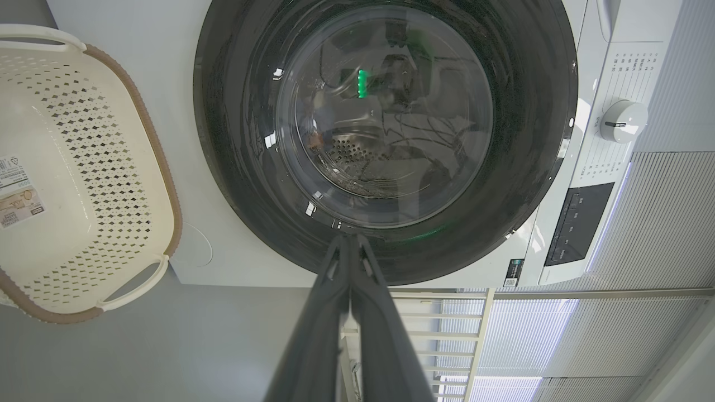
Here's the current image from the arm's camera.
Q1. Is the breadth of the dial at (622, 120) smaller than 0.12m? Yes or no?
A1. yes

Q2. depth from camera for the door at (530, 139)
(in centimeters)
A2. approximately 30.7cm

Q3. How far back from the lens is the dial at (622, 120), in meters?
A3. approximately 0.312m

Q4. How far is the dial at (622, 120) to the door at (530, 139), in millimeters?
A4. approximately 123mm

